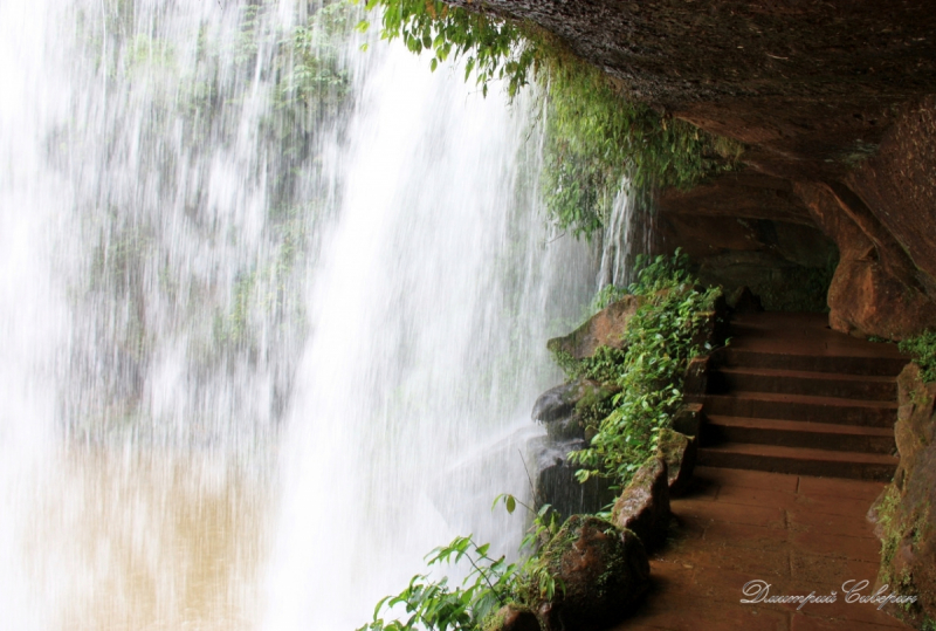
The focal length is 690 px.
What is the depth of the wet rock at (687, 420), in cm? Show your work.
Opposite edges: (692, 402), (686, 435)
True size ≈ 30.1 cm
Size in the image = √((692 − 686)² + (435 − 402)²) = 34 px
Depth = focal length × true size / size in the image = 690 × 30.1 / 34 = 610.9 cm
